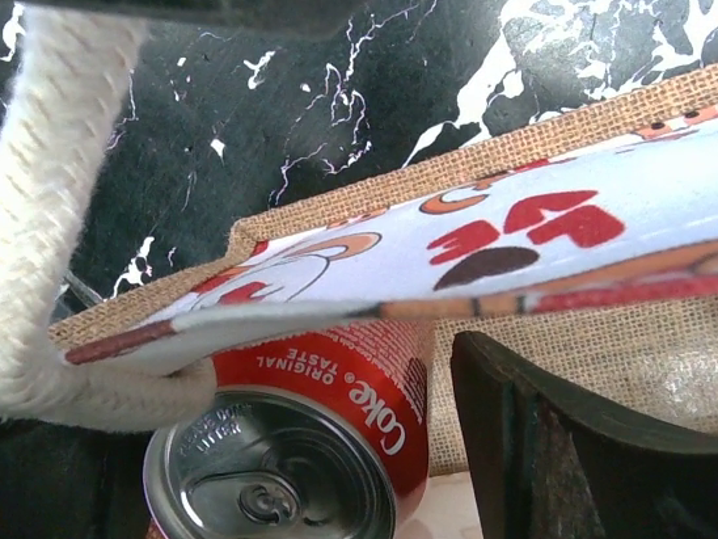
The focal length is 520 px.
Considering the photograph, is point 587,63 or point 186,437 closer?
point 186,437

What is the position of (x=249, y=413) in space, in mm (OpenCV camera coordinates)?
(-21, 28, 100)

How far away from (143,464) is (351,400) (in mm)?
49

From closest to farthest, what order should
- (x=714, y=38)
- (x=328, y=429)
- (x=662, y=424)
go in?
1. (x=662, y=424)
2. (x=328, y=429)
3. (x=714, y=38)

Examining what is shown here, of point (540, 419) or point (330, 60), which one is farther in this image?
point (330, 60)

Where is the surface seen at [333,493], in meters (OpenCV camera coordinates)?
(-0.005, 0.045, 0.103)

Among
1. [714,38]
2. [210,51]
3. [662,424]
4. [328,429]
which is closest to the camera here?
[662,424]

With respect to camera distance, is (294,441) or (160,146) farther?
(160,146)

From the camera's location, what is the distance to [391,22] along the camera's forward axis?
17.8cm

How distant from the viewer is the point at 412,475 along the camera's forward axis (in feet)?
0.353

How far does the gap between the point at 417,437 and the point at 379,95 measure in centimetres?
12.5

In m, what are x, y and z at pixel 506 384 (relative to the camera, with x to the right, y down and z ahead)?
(0.030, 0.023, 0.104)

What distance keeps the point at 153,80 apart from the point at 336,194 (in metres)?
0.086

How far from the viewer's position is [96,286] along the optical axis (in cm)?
23.8

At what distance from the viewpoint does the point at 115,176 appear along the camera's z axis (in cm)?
21.8

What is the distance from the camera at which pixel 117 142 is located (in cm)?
21.3

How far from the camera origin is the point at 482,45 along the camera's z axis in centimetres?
17.5

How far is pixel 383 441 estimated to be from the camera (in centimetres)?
10.3

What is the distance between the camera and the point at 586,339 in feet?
0.641

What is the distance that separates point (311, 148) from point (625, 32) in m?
0.112

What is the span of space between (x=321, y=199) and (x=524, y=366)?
110 mm

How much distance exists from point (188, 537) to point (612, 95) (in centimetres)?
17.7

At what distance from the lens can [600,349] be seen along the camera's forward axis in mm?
196
